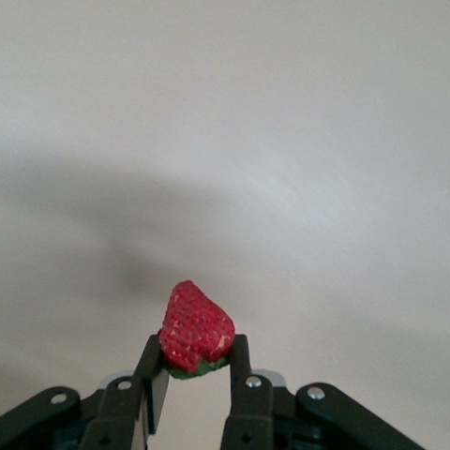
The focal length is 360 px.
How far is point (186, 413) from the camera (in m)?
0.299
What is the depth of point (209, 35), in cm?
27.1
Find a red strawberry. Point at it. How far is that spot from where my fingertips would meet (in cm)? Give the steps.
Where the fingertips would meet: at (198, 358), depth ≈ 16.4 cm
Red strawberry: at (196, 335), depth ≈ 13.6 cm
Ahead = object depth - fingertip depth = 13.6 - 16.4 = -2.8 cm
Right of the fingertips ≈ 0.1 cm
Down from the fingertips ≈ -1.9 cm
Total distance = √(ahead² + right² + down²) = √((-2.8)² + 0.1² + (-1.9)²) = 3.4 cm
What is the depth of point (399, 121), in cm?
28.0
